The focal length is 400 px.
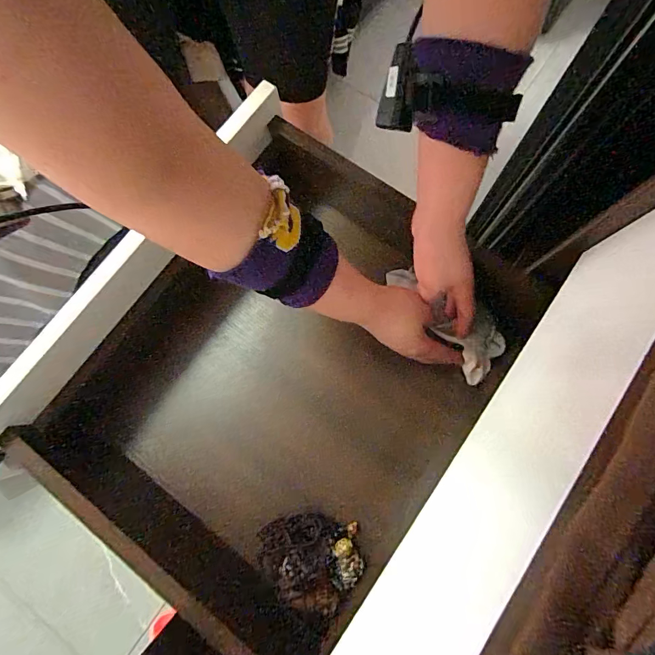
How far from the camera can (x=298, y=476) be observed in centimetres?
50.0

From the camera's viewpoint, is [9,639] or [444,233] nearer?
[444,233]

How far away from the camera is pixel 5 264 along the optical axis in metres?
0.754

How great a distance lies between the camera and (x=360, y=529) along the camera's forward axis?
0.480 m

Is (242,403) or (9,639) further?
(9,639)

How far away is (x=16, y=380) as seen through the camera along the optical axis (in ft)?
1.318

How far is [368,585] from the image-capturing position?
45.5 centimetres

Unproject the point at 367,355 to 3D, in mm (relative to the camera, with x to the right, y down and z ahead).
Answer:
(54, 36, 528)

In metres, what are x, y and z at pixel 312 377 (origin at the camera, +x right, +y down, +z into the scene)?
(-0.018, 0.063, 0.530)

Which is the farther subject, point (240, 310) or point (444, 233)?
point (240, 310)

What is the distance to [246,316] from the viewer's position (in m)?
0.546

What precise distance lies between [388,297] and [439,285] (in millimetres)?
52

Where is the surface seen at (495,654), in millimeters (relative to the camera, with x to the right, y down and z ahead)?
(51, 98, 127)

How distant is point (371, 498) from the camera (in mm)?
487

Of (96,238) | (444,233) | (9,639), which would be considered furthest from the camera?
(9,639)

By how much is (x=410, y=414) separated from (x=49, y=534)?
1.329 metres

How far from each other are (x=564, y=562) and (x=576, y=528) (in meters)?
0.010

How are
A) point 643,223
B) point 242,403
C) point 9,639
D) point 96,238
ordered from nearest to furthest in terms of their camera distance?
1. point 643,223
2. point 242,403
3. point 96,238
4. point 9,639

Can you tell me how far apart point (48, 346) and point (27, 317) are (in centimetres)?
52.5

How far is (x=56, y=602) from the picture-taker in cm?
121.7

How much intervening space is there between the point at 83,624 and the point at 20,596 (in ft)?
0.617

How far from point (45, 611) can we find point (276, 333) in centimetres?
121.1

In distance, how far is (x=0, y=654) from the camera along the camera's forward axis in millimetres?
1092
